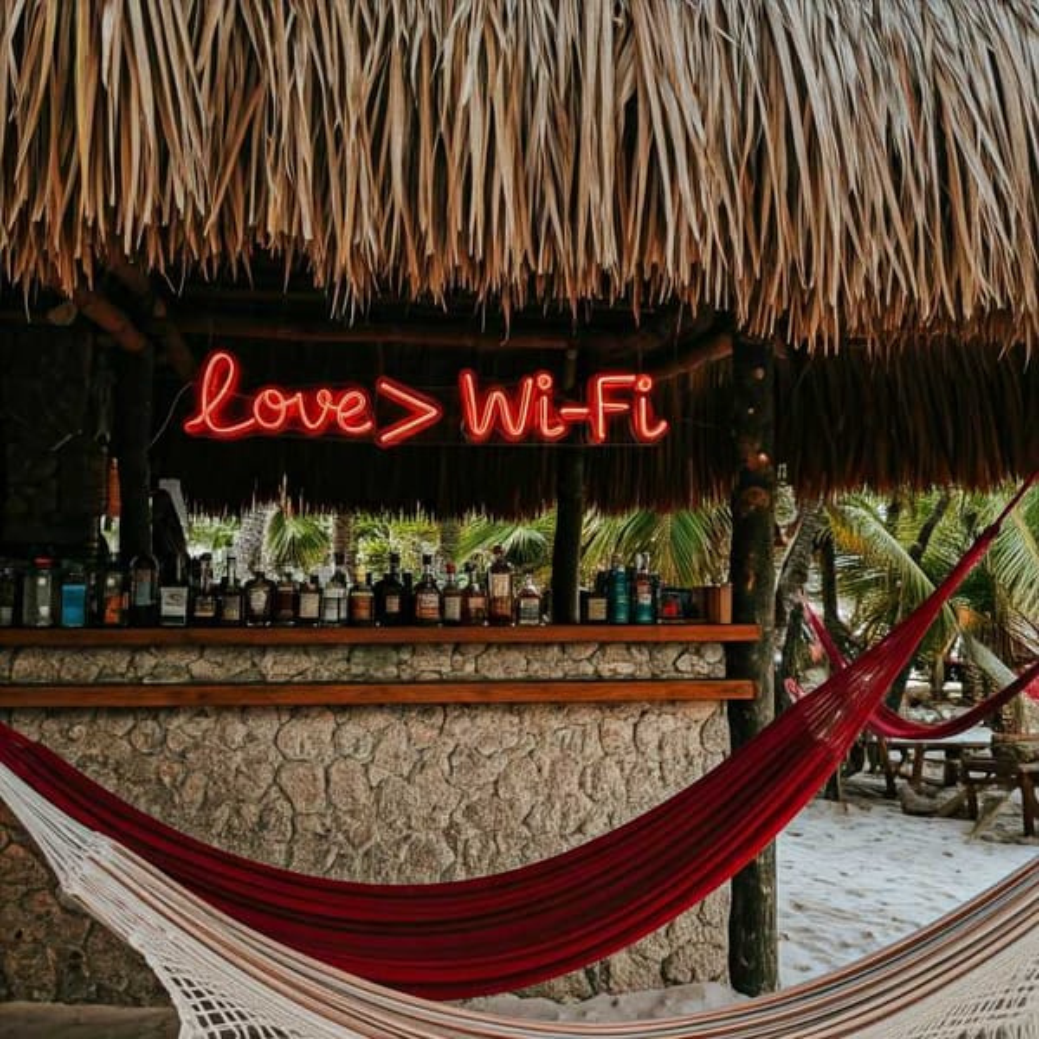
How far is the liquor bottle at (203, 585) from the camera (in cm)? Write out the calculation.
Endpoints: (204, 553), (204, 624)
Physical size ~ 17.7 cm
Size in the image = 624 - 553 = 71 px
Focal length ~ 970 px
Distance from the camera = focal length * physical size / size in the image = 970 * 17.7 / 71 = 241.8 cm
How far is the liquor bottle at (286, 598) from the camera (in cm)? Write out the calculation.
Endpoints: (285, 571), (284, 625)
Physical size ~ 14.0 cm
Size in the image = sqrt((285 - 284)**2 + (625 - 571)**2) = 54 px
Distance from the camera = focal length * physical size / size in the image = 970 * 14.0 / 54 = 251.5 cm
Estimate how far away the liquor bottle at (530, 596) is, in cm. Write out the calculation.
Endpoints: (529, 573), (529, 625)
Physical size ~ 13.7 cm
Size in the image = 625 - 573 = 52 px
Distance from the camera = focal length * physical size / size in the image = 970 * 13.7 / 52 = 255.6 cm
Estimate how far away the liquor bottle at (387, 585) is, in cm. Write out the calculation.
Endpoints: (390, 553), (390, 625)
Physical size ~ 18.8 cm
Size in the image = 625 - 553 = 72 px
Distance from the camera = focal length * physical size / size in the image = 970 * 18.8 / 72 = 253.3 cm
